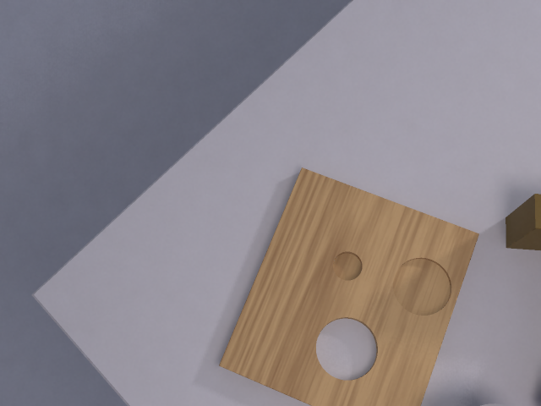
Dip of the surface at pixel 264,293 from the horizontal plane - 0 degrees
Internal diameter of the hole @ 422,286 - 4.6 cm
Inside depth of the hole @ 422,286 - 0.5 cm
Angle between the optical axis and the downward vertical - 16 degrees
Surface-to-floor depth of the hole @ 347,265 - 0.7 cm
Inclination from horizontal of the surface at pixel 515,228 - 90 degrees
